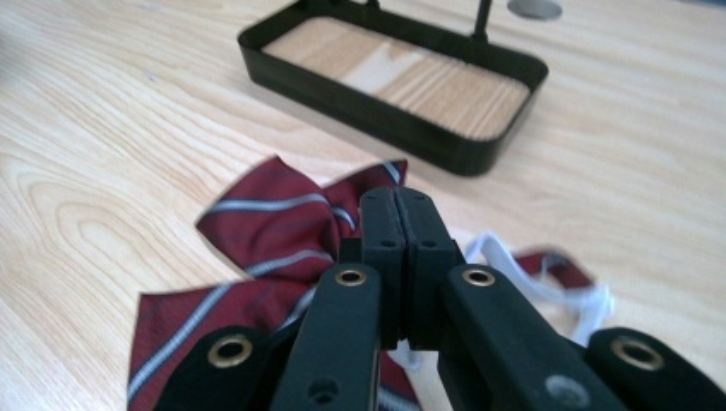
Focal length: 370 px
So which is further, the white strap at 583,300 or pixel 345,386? the white strap at 583,300
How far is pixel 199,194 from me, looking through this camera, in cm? 21.3 cm
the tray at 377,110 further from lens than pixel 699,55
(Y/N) N
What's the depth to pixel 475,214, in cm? 20.0 cm
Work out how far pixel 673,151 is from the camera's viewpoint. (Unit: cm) 22.6 cm
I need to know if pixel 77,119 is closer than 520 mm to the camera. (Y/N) Y
